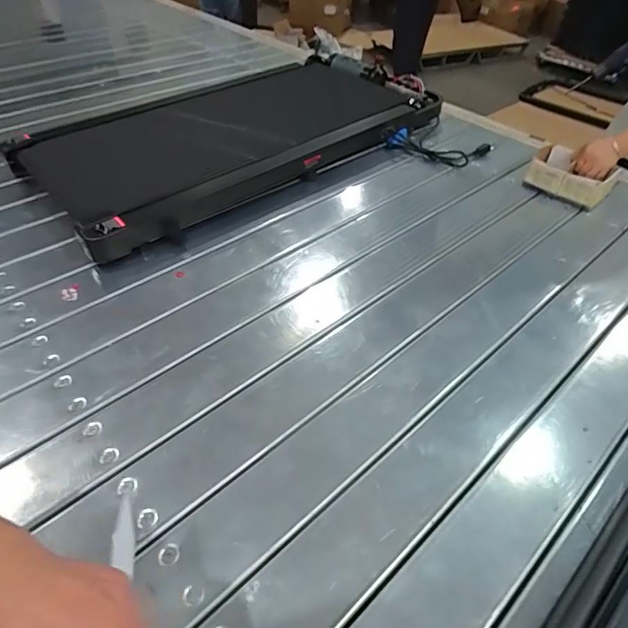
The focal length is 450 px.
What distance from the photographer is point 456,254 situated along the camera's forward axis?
89.9 cm

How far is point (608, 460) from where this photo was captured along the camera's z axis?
0.583 metres

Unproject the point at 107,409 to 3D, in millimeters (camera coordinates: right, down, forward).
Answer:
(-284, 131, 611)

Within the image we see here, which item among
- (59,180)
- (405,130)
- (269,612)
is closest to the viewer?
(269,612)

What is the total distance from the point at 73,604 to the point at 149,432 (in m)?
0.346

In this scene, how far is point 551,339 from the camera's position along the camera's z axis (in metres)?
0.740

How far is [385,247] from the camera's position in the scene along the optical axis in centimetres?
91.1

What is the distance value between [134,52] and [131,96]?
1.654 ft

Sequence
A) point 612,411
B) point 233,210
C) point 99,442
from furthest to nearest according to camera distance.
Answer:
point 233,210, point 612,411, point 99,442

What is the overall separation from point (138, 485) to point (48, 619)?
12.09 inches

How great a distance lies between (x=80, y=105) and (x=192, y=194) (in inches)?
34.87

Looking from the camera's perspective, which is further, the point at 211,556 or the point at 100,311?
the point at 100,311

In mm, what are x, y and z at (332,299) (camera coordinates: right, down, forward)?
(33, -25, 790)

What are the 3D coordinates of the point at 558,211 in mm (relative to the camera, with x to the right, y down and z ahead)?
(573, -240, 1045)

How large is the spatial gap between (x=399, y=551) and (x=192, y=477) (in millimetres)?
259

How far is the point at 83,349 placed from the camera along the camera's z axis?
0.694 metres

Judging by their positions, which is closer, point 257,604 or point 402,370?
point 257,604

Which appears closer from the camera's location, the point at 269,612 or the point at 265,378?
the point at 269,612

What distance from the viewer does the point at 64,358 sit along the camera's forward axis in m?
0.681

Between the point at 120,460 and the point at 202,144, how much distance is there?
876 millimetres

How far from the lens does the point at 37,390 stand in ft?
2.095

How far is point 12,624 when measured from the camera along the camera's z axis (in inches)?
9.34

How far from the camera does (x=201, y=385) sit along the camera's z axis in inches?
25.23
